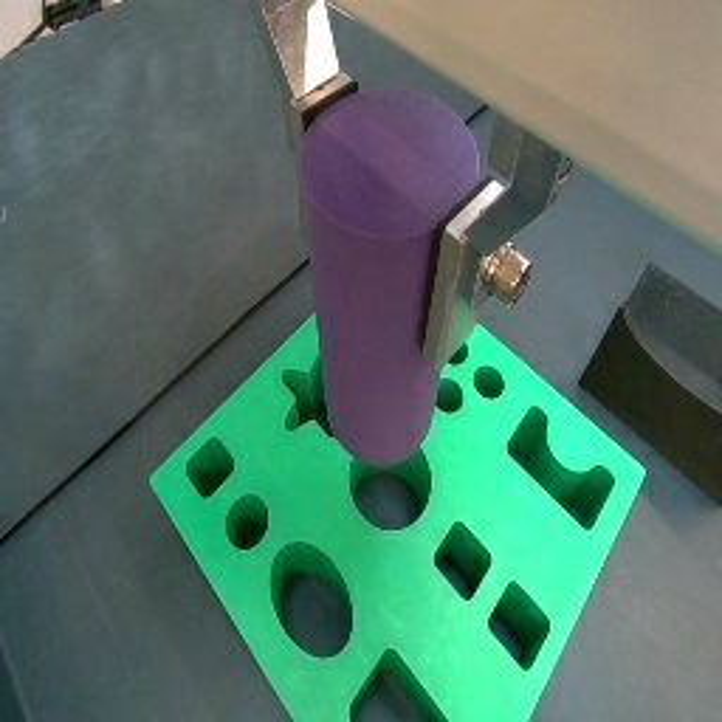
Input: Estimate how far the point at (576, 585) lies from the purple cylinder seen at (376, 269) in the physical scene. (Unit: inches) Reply in plain English.
Output: Straight-line distance, the purple cylinder seen at (376, 269) to the point at (576, 585): 8 in.
Input: Which lies at the greater depth: the point at (599, 362) or the point at (452, 483)? Use a full sentence.
Output: Of the point at (599, 362) and the point at (452, 483), the more remote from the camera is the point at (599, 362).
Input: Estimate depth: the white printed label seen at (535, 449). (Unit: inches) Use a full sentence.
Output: This photo doesn't show any white printed label.
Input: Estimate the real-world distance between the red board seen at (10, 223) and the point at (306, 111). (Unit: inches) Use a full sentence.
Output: This image doesn't seem to have a red board in it.
Input: I'd like the distance from the camera to the point at (232, 291). (Unit: inches) Use a full sentence.
Output: The z-distance from the camera to the point at (232, 291) is 16 in.
